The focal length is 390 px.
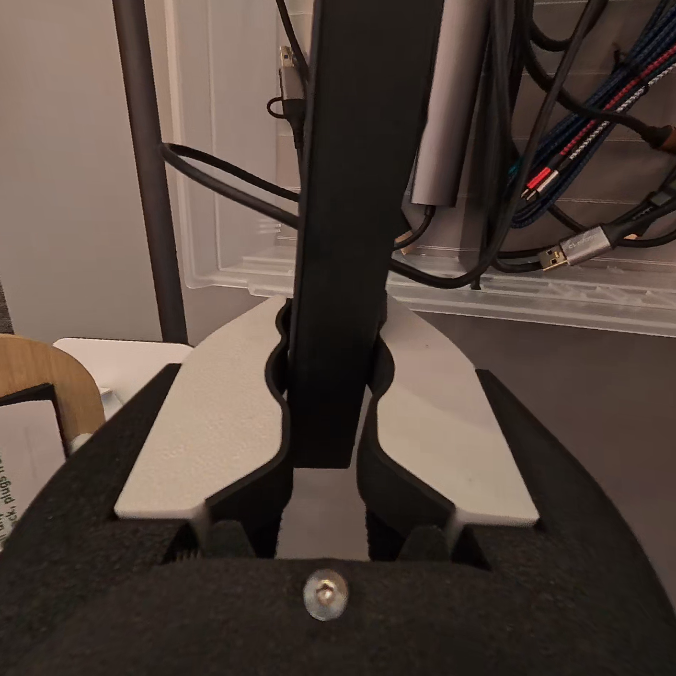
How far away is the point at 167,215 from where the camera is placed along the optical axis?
0.292 metres

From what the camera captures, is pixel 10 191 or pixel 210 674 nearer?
pixel 210 674

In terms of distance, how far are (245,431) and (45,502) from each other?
0.034 m

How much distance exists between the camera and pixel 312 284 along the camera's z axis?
86 millimetres

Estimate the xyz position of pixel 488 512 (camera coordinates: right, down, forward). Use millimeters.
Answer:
(25, 28, 65)

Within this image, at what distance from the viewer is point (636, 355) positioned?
262mm

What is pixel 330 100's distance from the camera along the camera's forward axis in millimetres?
67

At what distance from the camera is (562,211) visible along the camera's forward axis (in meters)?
0.242

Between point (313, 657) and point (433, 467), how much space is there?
0.035m

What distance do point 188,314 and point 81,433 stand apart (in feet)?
0.452

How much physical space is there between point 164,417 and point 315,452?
0.047m

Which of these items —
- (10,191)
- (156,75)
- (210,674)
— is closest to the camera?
(210,674)

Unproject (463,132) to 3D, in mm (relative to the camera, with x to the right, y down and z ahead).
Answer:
(73, -120, 223)

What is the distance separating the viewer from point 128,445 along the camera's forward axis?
0.073 metres

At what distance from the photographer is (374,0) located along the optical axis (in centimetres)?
5.9

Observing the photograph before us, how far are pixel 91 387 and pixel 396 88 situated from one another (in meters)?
0.202

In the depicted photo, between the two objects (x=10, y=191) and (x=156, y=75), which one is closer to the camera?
(x=156, y=75)

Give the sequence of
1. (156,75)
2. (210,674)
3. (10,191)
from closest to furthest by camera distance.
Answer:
(210,674) < (156,75) < (10,191)

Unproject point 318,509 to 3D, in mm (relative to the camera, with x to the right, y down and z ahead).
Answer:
(-18, 154, 353)

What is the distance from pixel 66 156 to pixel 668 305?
0.400 metres

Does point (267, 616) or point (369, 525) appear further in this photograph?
point (369, 525)

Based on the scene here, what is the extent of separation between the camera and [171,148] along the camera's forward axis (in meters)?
0.165

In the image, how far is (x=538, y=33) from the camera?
0.614ft
